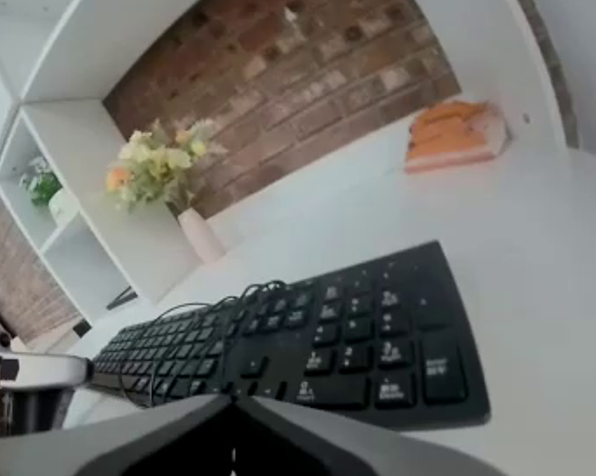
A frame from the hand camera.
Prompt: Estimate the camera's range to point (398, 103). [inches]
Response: ~22.6 inches.

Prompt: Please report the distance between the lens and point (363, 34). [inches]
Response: ~20.5 inches.

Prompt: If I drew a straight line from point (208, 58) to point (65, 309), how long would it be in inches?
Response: ~55.1 inches.

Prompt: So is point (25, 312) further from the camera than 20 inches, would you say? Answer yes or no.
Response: Yes.

